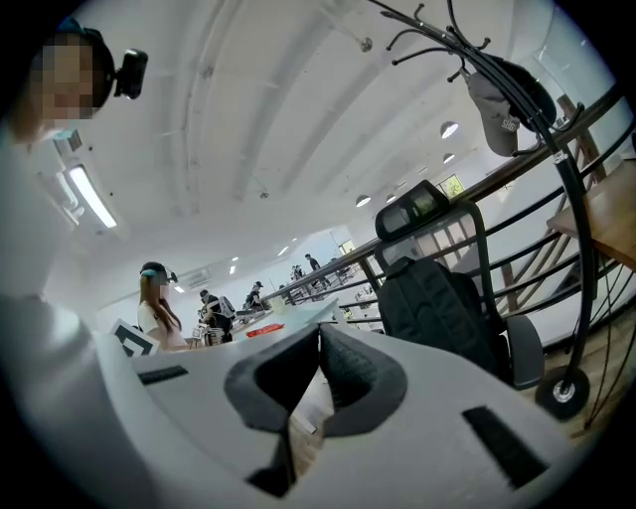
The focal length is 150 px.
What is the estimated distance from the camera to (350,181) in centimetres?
468.8

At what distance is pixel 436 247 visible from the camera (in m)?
0.55

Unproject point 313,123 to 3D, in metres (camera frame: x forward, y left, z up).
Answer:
(2.540, 0.124, 2.637)

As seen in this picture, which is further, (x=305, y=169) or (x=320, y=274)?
(x=305, y=169)

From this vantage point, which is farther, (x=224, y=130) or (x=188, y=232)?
(x=188, y=232)

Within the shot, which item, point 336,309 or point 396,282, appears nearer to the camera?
point 396,282

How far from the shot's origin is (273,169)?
3.15 metres

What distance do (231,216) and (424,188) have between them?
4232 millimetres

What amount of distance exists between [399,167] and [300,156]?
3515 millimetres

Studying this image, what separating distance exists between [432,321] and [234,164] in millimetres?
3463

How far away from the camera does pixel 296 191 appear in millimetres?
4204

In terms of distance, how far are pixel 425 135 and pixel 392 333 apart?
543.7 centimetres

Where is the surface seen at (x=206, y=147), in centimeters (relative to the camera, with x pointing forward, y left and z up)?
(178.5, 182.5, 168.0)

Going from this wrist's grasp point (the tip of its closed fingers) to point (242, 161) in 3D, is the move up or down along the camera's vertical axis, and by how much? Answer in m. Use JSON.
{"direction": "up", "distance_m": 1.829}

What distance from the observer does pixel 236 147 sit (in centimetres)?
216.1

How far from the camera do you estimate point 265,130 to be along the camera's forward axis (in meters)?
2.17

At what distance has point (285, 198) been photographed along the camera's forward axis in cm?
423.7

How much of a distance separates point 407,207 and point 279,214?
452.5 cm

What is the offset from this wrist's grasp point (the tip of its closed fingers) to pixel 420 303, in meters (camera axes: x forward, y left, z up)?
(0.286, -0.314, -0.105)

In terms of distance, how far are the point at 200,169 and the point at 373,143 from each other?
4.21 meters

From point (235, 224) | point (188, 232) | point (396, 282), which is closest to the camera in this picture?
point (396, 282)

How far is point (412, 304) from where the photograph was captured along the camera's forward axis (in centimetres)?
40.4

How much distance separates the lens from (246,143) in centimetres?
221.9

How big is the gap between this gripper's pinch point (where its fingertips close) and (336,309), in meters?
1.18

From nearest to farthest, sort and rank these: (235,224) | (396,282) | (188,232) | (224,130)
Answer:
(396,282) → (224,130) → (188,232) → (235,224)

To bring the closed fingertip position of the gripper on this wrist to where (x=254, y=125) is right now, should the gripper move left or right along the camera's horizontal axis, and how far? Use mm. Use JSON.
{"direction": "left", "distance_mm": 1092}

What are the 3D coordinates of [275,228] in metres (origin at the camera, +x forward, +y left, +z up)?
(5.154, 1.548, 0.838)
